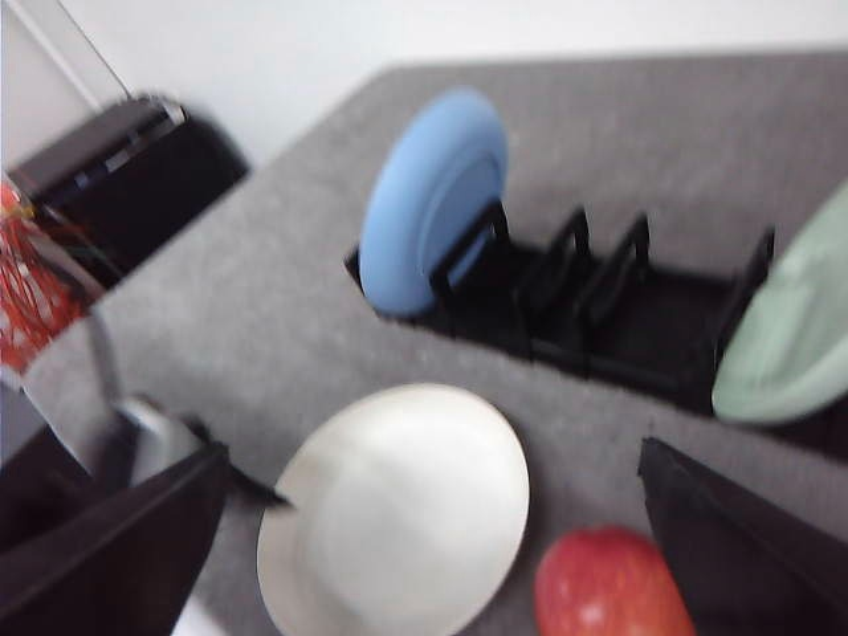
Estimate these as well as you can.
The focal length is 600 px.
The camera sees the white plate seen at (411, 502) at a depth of 436 millimetres.
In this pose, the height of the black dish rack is 73 millimetres.
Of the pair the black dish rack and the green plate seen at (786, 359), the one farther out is the black dish rack.
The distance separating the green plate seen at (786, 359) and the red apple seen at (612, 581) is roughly 196 millimetres.
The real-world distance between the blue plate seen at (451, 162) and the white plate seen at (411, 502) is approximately 250 millimetres.
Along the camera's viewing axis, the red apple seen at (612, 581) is 284 millimetres out.
